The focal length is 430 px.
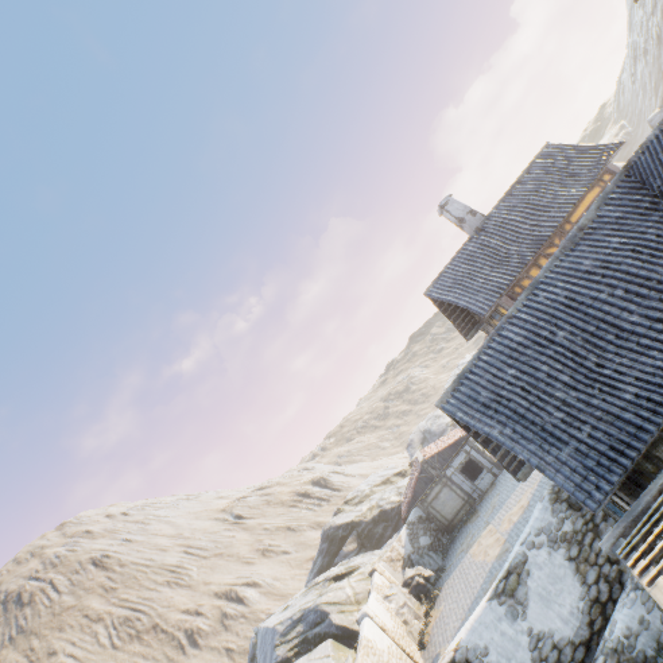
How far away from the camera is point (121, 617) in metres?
56.2

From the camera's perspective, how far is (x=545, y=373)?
9.16 meters

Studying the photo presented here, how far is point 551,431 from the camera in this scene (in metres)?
8.31

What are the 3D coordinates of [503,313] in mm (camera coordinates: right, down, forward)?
(7871, -843, 19497)

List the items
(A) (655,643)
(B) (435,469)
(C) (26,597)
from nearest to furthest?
(A) (655,643) → (B) (435,469) → (C) (26,597)

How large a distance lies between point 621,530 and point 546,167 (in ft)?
62.7

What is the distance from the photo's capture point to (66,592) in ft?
216

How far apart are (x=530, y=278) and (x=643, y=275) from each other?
976cm

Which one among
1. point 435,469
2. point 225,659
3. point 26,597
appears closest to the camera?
point 435,469

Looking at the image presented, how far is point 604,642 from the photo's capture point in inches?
347

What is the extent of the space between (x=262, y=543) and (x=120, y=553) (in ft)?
81.5

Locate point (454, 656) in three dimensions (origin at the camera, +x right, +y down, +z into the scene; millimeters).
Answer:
(2658, 6950, 9222)

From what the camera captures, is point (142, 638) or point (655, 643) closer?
point (655, 643)

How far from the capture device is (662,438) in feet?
24.9

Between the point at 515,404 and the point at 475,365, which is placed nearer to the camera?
the point at 515,404

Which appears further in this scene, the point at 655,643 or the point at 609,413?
the point at 655,643

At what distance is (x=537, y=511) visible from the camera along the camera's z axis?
10.5m

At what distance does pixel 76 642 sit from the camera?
55396 millimetres

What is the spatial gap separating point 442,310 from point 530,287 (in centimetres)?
1128

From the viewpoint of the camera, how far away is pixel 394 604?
72.9 feet

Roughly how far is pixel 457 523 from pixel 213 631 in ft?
120

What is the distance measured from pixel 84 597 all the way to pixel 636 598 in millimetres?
76214

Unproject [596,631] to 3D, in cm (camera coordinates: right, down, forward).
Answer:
(583, 657, 940)
